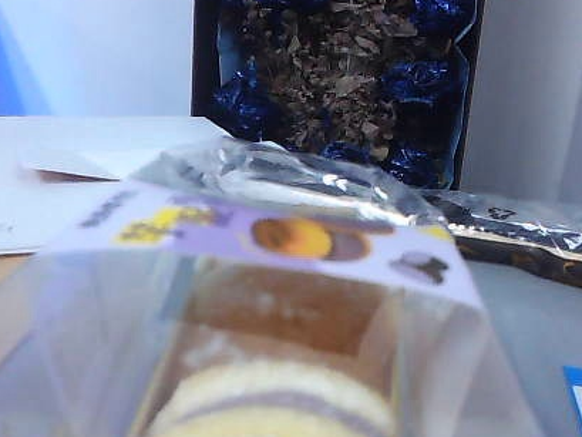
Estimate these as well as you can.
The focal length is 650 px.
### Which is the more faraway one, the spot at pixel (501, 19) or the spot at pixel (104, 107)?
the spot at pixel (104, 107)

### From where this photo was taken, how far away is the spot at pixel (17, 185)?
about 11.7in

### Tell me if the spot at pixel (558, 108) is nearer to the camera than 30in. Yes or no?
yes

